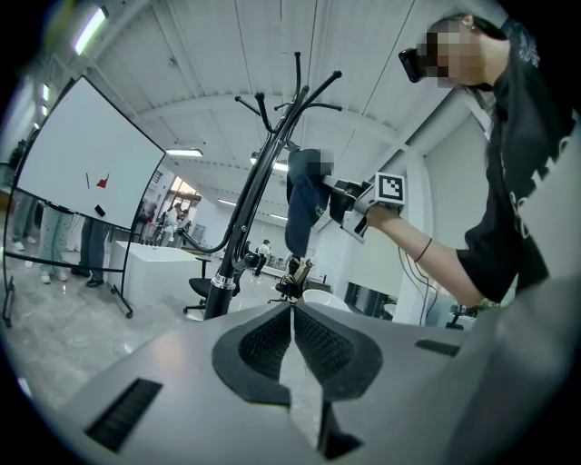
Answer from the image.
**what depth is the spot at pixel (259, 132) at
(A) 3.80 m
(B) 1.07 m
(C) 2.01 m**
C

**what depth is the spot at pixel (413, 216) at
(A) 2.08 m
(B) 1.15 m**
B

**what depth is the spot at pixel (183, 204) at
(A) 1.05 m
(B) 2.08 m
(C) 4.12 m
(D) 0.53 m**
C

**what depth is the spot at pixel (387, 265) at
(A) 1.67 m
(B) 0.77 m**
A

